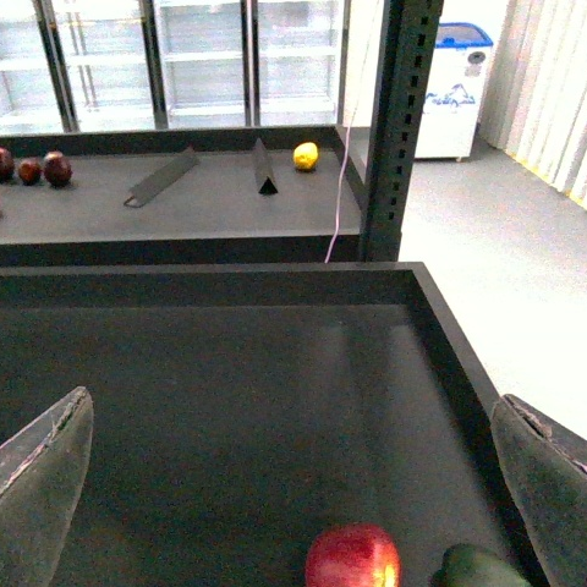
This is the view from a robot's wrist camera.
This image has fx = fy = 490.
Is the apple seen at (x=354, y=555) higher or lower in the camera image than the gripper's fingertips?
Lower.

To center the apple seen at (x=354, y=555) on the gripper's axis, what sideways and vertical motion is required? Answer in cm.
Right 7.7 cm / down 32.1 cm.

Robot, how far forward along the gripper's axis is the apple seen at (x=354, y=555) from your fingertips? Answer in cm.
About 16.9 cm.

